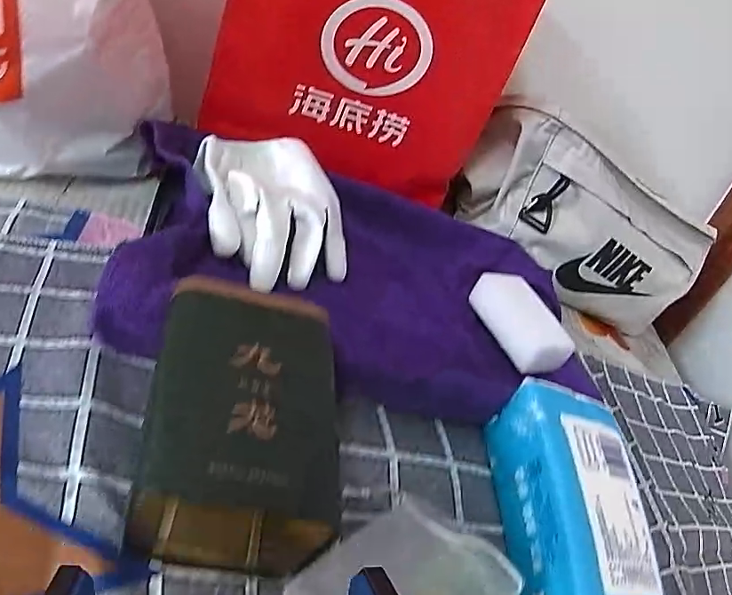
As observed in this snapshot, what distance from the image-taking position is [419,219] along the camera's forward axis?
0.487 metres

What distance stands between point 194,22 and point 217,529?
0.449 m

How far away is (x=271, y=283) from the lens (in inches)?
13.65

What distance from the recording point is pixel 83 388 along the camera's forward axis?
0.240 meters

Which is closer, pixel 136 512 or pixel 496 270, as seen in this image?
pixel 136 512

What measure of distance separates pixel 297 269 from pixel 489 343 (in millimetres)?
160

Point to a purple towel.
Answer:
[417, 285]

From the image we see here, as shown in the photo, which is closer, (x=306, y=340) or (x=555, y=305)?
(x=306, y=340)

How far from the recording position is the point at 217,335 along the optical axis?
0.230 metres

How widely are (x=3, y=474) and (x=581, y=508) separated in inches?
11.45

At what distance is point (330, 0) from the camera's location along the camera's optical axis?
36.8cm

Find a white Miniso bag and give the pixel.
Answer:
[0, 19]

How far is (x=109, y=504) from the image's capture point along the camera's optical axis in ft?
0.674

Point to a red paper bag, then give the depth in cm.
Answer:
(364,45), 39.5 cm

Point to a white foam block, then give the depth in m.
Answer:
(520,325), 0.406 m

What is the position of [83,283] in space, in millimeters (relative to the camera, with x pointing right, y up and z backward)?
(-164, 14, -295)

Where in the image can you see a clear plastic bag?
(417, 578)

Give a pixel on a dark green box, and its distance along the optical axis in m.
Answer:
(240,436), 0.195 m

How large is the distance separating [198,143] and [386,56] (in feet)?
0.541

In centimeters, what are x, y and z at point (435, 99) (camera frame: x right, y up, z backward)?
(6.5, 16.6, -43.4)

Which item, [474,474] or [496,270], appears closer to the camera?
[474,474]

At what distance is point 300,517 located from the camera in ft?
0.598

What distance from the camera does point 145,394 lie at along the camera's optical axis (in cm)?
26.3
